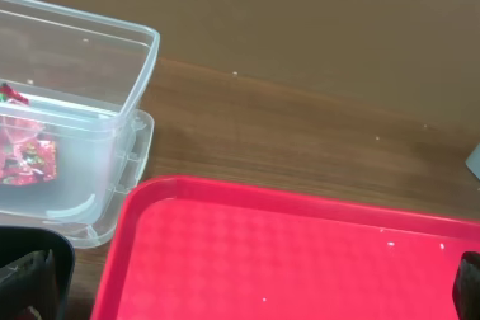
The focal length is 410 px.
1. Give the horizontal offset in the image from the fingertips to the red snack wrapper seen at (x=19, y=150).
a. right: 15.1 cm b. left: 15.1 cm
b.
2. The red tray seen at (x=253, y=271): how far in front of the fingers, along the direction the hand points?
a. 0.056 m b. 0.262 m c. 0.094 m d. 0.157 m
d.
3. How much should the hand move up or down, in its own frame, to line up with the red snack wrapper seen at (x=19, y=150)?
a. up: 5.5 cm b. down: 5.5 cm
b.
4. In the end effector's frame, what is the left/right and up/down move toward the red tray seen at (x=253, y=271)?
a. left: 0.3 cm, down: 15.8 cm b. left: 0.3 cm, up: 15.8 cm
a.
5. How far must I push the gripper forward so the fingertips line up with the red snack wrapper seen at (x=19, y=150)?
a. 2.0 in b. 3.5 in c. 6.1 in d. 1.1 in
c.
